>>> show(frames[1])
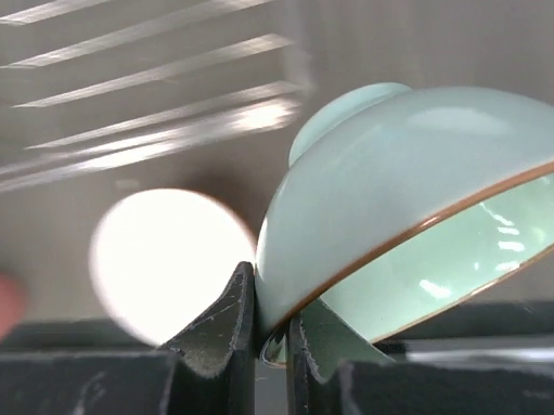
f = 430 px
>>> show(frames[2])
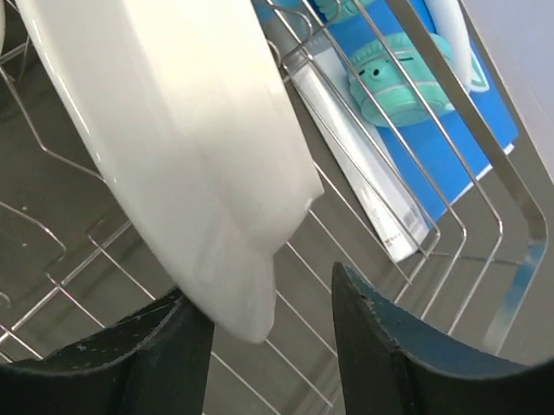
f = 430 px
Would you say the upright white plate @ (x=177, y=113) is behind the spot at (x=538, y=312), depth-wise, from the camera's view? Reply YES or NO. NO
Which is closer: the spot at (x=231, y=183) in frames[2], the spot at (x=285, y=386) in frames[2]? The spot at (x=231, y=183) in frames[2] is nearer the lens.
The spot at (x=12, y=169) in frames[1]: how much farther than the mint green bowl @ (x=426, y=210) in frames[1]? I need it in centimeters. 28.4 centimeters, approximately.
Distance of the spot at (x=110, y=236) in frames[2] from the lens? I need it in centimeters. The depth is 26.6 centimeters.
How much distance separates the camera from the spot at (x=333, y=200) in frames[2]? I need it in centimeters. That's 35.4 centimeters.
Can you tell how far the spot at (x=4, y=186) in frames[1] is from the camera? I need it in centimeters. I'd estimate 37.0 centimeters.
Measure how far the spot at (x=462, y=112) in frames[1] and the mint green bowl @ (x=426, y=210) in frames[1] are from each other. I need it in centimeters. I get 2.9 centimeters.
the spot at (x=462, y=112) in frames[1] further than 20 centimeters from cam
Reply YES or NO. NO
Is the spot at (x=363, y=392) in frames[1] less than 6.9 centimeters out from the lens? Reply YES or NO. YES
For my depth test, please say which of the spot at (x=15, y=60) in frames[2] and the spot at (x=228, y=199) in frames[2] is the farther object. My answer is the spot at (x=15, y=60) in frames[2].
